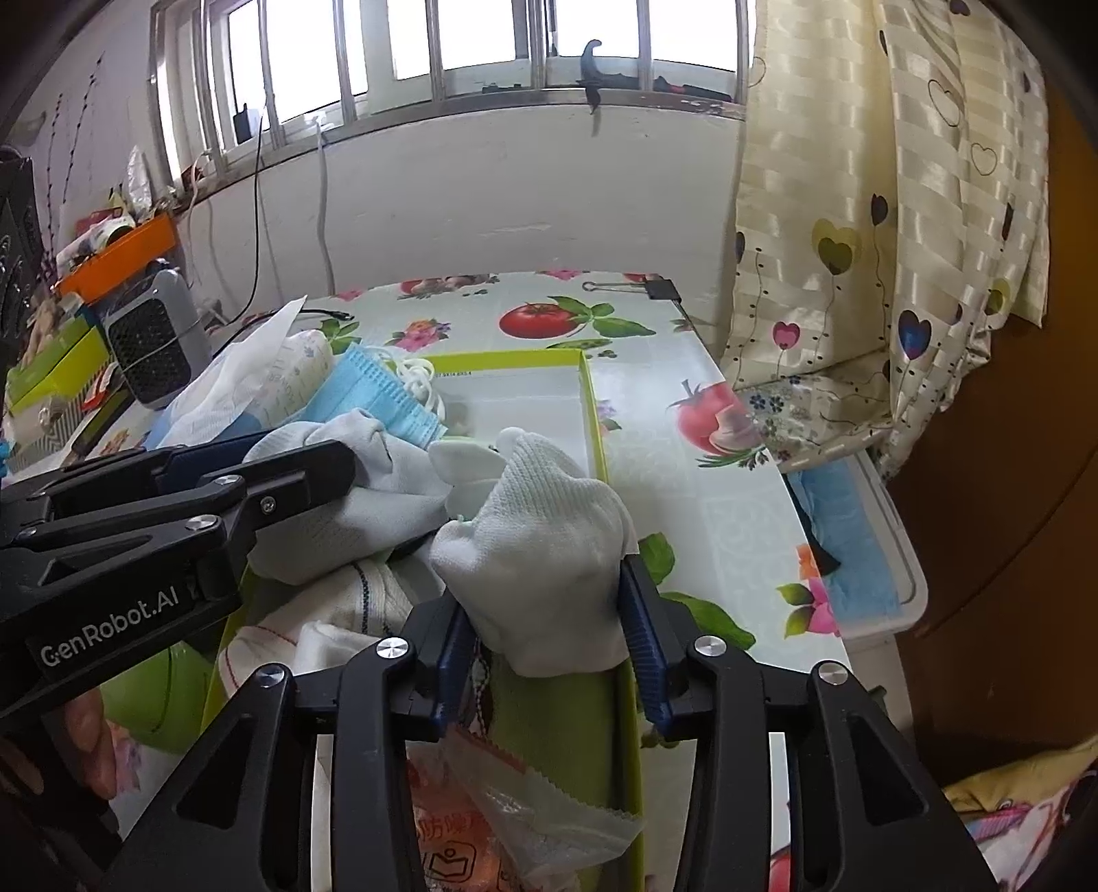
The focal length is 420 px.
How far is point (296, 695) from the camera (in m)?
0.061
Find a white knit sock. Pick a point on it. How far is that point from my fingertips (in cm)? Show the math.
Where the fingertips would meet: pixel (549, 577), depth ≈ 12.9 cm
White knit sock: pixel (532, 568), depth ≈ 9.0 cm
Ahead = object depth − fingertip depth = 9.0 − 12.9 = -3.9 cm
Right of the fingertips ≈ -0.4 cm
Down from the fingertips ≈ -1.3 cm
Distance = √(ahead² + right² + down²) = √((-3.9)² + (-0.4)² + (-1.3)²) = 4.1 cm
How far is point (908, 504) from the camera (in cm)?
61.1
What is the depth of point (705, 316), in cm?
60.6
